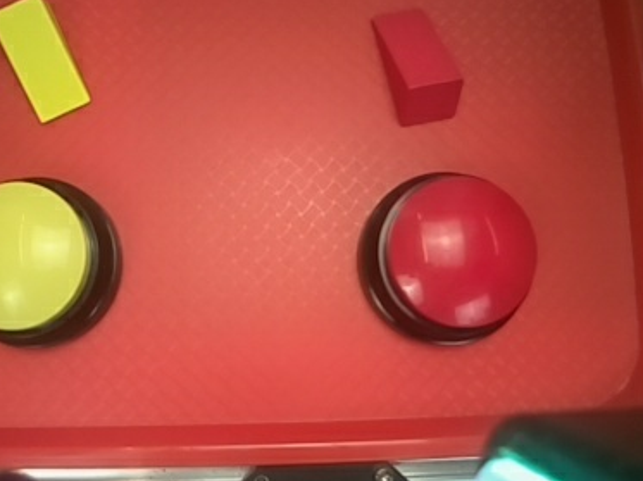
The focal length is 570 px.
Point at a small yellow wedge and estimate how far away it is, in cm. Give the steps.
Pixel: (40, 57)
Edge pixels: (13, 3), (67, 113)
Apparent size = √((67 − 13)² + (113 − 3)²) = 123 px
Real size ≈ 6.2 cm
Depth = focal length × real size ÷ apparent size = 570 × 6.2 ÷ 123 = 28.7 cm
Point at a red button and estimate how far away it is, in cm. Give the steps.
Pixel: (457, 252)
Edge pixels: (400, 196), (511, 314)
Apparent size = √((511 − 400)² + (314 − 196)²) = 162 px
Real size ≈ 7.9 cm
Depth = focal length × real size ÷ apparent size = 570 × 7.9 ÷ 162 = 27.8 cm
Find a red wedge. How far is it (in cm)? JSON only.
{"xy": [419, 68], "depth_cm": 28.8}
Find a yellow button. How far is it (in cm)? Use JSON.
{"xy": [19, 257], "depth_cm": 26.4}
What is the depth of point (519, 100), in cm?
30.9
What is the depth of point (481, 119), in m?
0.308
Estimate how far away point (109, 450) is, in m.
0.280
